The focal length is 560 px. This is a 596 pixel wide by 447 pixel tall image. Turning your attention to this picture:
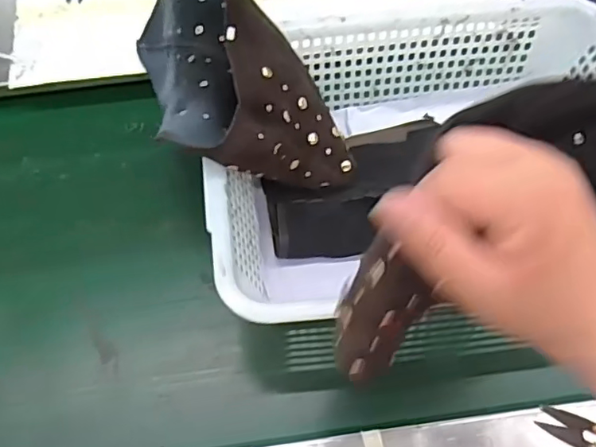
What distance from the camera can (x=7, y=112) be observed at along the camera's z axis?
64.5 centimetres

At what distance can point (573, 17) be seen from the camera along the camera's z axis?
0.556 metres

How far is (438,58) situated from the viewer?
0.595 meters

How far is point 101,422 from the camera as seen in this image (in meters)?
0.490

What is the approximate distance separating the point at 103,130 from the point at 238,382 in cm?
32.9

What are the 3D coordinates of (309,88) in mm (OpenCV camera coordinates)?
(11, -126, 533)

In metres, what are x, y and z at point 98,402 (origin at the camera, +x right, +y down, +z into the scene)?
(-0.185, 0.166, 0.499)

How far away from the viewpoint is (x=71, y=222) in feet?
1.904

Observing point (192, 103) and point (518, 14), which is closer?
point (192, 103)

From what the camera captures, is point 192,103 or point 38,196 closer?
point 192,103

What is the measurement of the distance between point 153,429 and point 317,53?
397mm

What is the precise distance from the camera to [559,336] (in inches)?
9.46

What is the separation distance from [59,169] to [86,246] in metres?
0.103

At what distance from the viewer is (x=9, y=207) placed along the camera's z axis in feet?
1.933

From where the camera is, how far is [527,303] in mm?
233

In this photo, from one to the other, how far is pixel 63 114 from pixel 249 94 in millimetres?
290

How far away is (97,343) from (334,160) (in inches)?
11.45

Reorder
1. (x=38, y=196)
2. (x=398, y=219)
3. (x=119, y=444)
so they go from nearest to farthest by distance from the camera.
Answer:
(x=398, y=219)
(x=119, y=444)
(x=38, y=196)

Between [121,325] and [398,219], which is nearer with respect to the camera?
[398,219]

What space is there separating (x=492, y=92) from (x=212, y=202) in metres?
0.350

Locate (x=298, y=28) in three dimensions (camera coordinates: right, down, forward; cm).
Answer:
(0.0, -18.6, 54.6)

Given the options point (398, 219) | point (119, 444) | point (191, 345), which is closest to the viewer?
point (398, 219)

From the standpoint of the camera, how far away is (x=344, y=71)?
1.945ft
